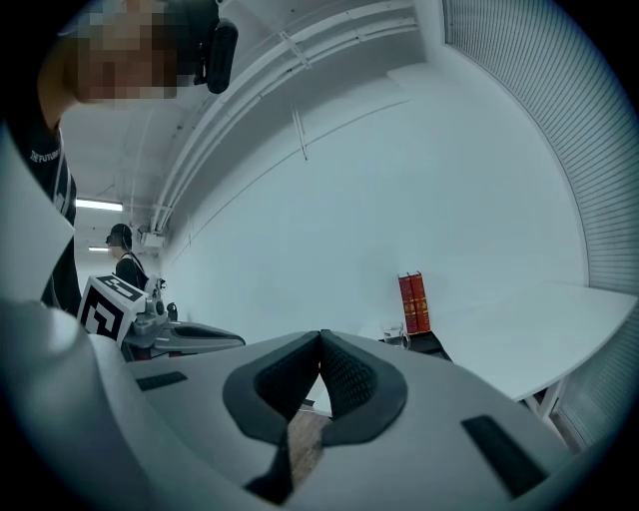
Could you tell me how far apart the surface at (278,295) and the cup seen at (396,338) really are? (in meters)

Estimated: 0.878 meters.

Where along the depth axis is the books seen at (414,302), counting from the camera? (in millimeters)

Depth: 565 millimeters.

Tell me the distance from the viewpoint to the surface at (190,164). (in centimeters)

132.9 centimeters or so.

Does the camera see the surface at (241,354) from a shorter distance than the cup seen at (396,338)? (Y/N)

Y.

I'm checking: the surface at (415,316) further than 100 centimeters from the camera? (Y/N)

N.

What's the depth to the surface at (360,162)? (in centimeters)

Close to 85.1 centimeters.

